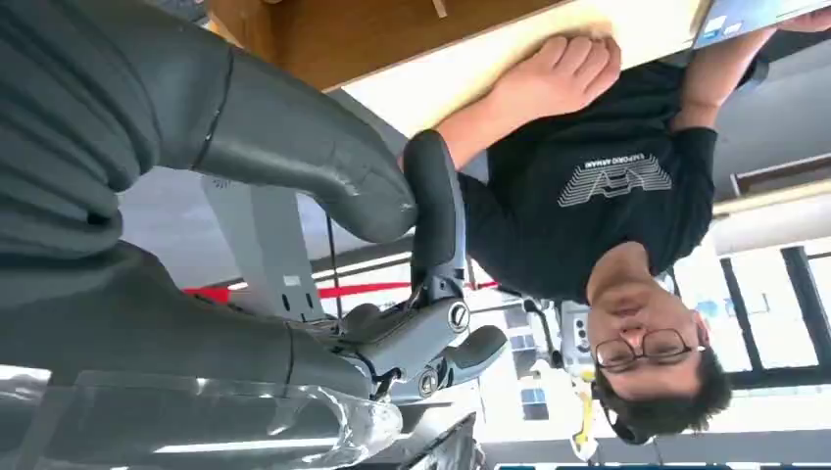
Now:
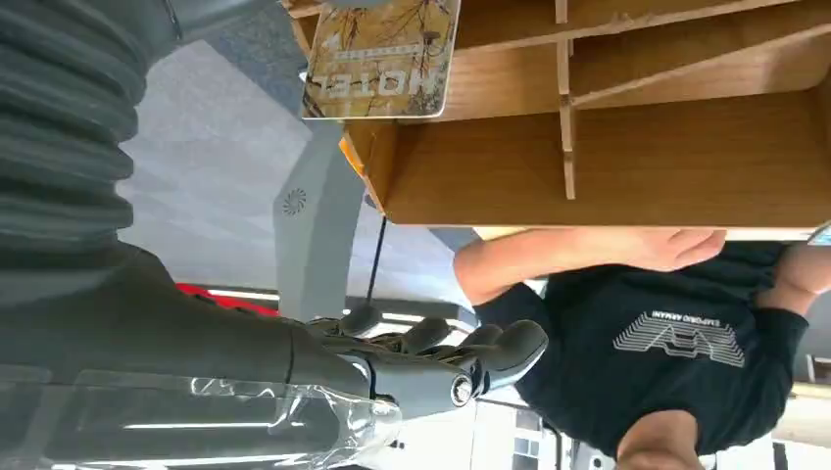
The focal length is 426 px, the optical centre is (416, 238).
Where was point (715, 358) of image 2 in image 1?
[647, 188]
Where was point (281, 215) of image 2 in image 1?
[215, 191]
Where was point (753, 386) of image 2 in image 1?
[683, 203]
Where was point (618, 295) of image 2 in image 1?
[551, 158]
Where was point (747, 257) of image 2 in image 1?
[653, 88]
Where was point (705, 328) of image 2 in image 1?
[632, 164]
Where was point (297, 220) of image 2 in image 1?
[232, 192]
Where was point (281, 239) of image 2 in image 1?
[223, 217]
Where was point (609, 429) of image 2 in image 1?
[574, 279]
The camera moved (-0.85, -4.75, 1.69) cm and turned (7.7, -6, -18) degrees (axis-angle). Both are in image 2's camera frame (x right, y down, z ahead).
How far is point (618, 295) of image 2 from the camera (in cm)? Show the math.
Match in image 1: (551, 158)
Lens distortion: small
Corrected for the turn = (551, 158) rotated by (-7.7, 6, 18) degrees = (610, 267)
Shift in y = 267 − 295 = -28 px
Pixels from centre = 267 − 238 = 29 px
Depth = (focal length × move down − pixels from centre × move ahead) ÷ shift = (426 × (-4.75) − 29 × 1.69) ÷ (-28) = (-2023.5 − 49.01) ÷ (-28) = -2072.51 ÷ (-28) = 74.0 cm
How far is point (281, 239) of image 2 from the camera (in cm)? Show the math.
Match in image 1: (223, 217)
Lens distortion: small
Corrected for the turn = (223, 217) rotated by (-7.7, 6, 18) degrees = (281, 224)
Shift in y = 224 − 239 = -15 px
Pixels from centre = 224 − 238 = -14 px
Depth = (focal length × move down − pixels from centre × move ahead) ÷ shift = (426 × (-4.75) − (-14) × 1.69) ÷ (-15) = (-2023.5 − (-23.66)) ÷ (-15) = -1999.84 ÷ (-15) = 133.3 cm
